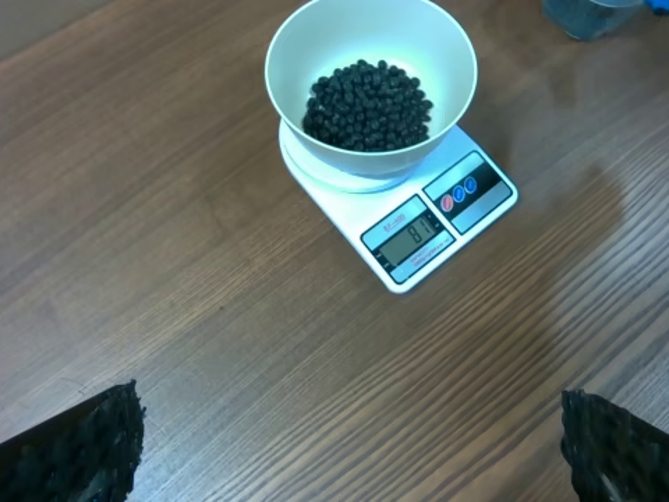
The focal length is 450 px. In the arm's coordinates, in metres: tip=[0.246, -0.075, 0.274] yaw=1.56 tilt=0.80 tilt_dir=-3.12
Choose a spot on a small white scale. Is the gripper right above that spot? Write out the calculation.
Small white scale: pixel (411, 216)
Spot straight below the gripper: (371, 412)
Error right in the image ≈ 0.036 m
Error up in the image ≈ 0.162 m
Image right, in the arm's axes = (cos(yaw), sin(yaw)) = (cos(1.56), sin(1.56)) = (0.011, 1.000)
Image up, in the arm's axes = (-sin(yaw), cos(yaw)) = (-1.000, 0.011)
Move = error right · image right + error up · image up = 0.036 · (0.011, 1.000) + 0.162 · (-1.000, 0.011) = (-0.162, 0.038) m
Goal = tip + move = (0.246, -0.075) + (-0.162, 0.038) = (0.084, -0.037) m
Length of the move = √((-0.162)² + 0.038²) = 0.166 m
Lined up (within 0.02 m)? 0.166 ≥ 0.02, so no
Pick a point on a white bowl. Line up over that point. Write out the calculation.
White bowl: pixel (337, 32)
Spot straight below the gripper: (371, 412)
Error right in the image ≈ -0.028 m
Error up in the image ≈ 0.318 m
Image right, in the arm's axes = (cos(yaw), sin(yaw)) = (cos(1.56), sin(1.56)) = (0.011, 1.000)
Image up, in the arm's axes = (-sin(yaw), cos(yaw)) = (-1.000, 0.011)
Move = error right · image right + error up · image up = -0.028 · (0.011, 1.000) + 0.318 · (-1.000, 0.011) = (-0.318, -0.025) m
Goal = tip + move = (0.246, -0.075) + (-0.318, -0.025) = (-0.072, -0.100) m
Length of the move = √((-0.318)² + (-0.025)²) = 0.319 m
Already lined up (within 0.02 m)? 0.319 ≥ 0.02, so no
